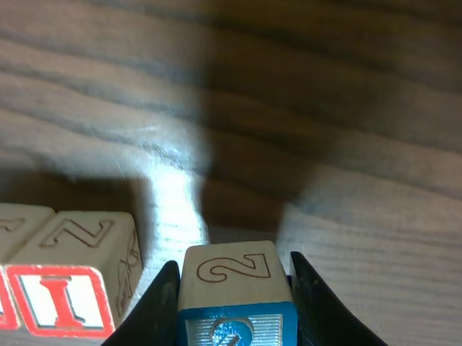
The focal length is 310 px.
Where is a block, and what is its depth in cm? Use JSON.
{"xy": [75, 269], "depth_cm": 8.9}
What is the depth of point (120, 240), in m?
0.104
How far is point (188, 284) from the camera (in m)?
0.087
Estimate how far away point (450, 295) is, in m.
0.123
